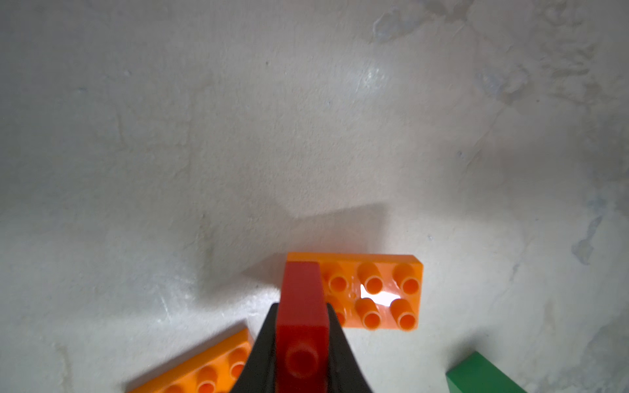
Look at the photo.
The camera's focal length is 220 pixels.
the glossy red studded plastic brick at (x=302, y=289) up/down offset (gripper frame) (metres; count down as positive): -0.021
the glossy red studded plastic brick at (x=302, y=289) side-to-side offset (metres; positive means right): -0.001
